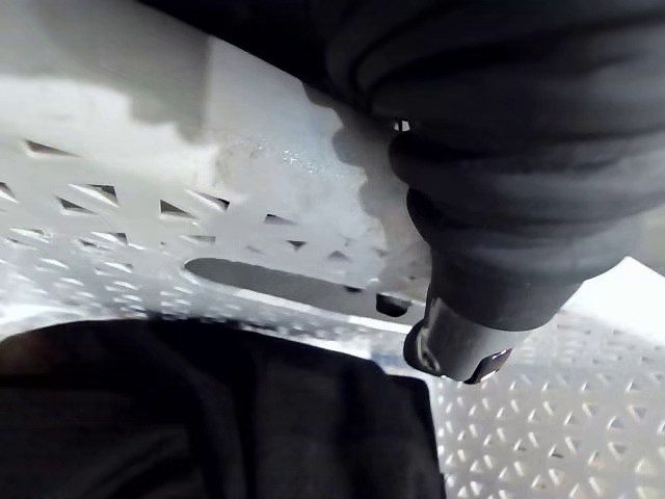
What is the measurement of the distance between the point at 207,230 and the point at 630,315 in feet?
0.465

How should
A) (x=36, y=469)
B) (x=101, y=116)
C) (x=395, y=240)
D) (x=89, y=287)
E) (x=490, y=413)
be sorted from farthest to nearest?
(x=490, y=413) → (x=89, y=287) → (x=36, y=469) → (x=395, y=240) → (x=101, y=116)

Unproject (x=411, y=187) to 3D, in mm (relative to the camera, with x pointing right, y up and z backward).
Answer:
(15, 16, -69)

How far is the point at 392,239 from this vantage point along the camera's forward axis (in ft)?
0.267

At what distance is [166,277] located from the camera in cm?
12.0

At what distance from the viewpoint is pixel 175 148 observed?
6.2 cm

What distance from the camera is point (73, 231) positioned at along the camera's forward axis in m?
0.091

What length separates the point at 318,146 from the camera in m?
0.064

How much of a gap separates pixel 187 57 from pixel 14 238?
0.092 meters

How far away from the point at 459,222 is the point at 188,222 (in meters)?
0.066

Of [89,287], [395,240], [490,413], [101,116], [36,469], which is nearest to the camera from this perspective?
[101,116]

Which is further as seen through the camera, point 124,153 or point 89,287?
point 89,287

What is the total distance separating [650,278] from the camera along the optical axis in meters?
0.092

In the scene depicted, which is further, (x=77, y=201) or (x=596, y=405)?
(x=596, y=405)

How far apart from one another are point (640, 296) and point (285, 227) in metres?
0.112

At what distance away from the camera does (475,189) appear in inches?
2.06

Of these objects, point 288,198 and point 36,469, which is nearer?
point 288,198

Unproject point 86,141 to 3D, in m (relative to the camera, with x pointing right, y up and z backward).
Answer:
(-0.049, 0.023, -0.061)

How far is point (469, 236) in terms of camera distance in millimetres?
60

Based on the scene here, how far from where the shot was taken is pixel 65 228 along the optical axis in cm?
8.9

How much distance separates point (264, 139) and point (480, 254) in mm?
48

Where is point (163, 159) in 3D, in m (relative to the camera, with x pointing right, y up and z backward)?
(-0.036, 0.020, -0.063)

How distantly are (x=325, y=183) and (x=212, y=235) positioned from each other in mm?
38
